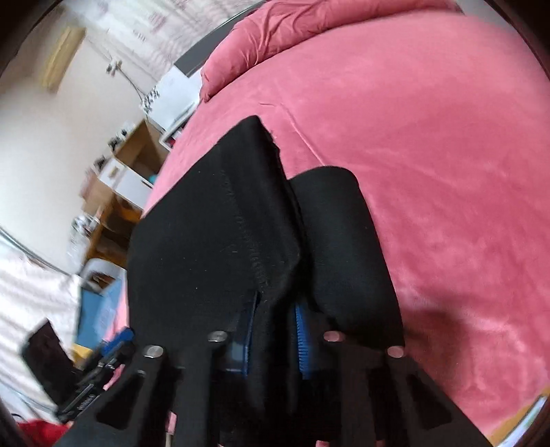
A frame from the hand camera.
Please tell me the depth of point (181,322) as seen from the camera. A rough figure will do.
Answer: 6in.
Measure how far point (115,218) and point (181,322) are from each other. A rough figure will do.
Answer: 66in.
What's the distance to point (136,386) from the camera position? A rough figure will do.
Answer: 2in.
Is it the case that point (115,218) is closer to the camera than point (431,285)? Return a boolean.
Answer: False
